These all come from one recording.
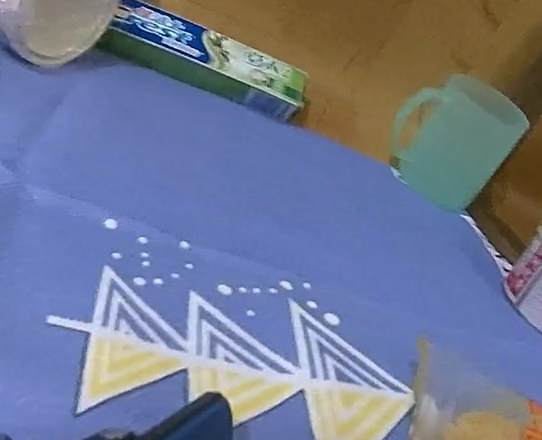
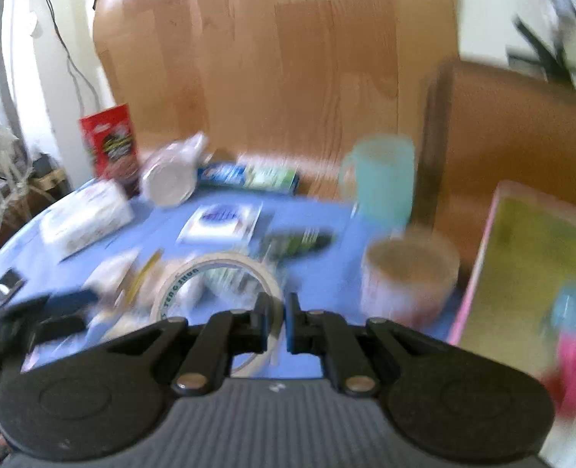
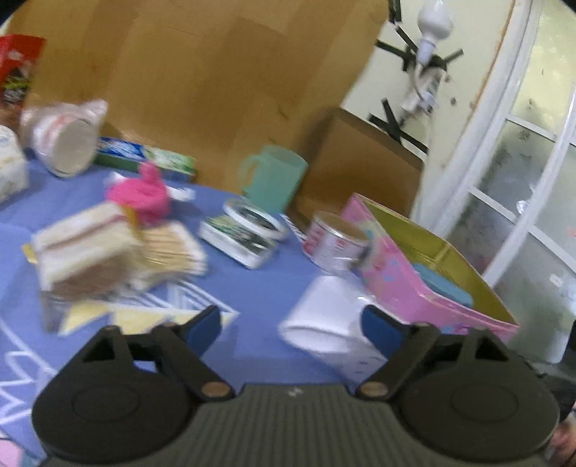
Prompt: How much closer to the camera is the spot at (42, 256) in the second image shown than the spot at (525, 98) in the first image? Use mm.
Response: 145 mm

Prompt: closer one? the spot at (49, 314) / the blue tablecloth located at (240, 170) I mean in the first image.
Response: The spot at (49, 314)

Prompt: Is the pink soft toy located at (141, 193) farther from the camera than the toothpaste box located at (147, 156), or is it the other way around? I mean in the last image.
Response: The toothpaste box

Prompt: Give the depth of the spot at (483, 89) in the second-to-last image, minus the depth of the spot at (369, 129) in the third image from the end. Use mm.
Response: -224 mm

